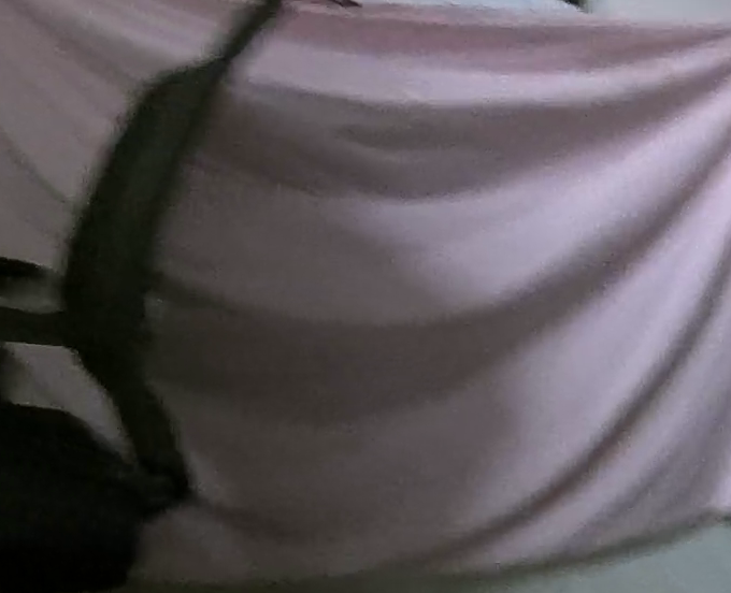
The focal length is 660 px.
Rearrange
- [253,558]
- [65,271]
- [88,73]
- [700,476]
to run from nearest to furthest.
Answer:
[65,271]
[88,73]
[253,558]
[700,476]

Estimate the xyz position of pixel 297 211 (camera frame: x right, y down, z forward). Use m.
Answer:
(-0.100, -0.129, 0.978)

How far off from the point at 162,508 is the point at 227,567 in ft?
1.13

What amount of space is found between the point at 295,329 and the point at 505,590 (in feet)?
2.11

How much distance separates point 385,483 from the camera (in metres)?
1.02

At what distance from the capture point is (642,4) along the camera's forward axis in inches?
44.49

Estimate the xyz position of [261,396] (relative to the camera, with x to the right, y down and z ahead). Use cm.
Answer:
(-15.4, 14.6, 96.9)

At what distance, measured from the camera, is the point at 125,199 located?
496 millimetres

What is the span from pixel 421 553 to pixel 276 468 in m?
0.29

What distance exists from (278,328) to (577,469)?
57.1cm

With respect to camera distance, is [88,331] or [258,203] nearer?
[88,331]

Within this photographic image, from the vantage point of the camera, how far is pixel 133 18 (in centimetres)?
88.4

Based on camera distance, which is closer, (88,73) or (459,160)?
(88,73)

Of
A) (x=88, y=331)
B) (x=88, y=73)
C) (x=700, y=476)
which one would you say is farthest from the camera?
(x=700, y=476)

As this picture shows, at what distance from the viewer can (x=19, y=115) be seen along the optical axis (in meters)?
0.85

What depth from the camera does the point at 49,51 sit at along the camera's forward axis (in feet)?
2.83

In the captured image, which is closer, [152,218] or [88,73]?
[152,218]

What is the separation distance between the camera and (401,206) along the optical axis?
102.2 cm

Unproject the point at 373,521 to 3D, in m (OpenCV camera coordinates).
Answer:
(0.012, 0.362, 1.023)

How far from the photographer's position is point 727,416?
116.5cm

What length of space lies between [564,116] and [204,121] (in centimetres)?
72.0

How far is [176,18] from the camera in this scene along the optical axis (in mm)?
906

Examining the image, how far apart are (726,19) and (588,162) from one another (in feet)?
1.68
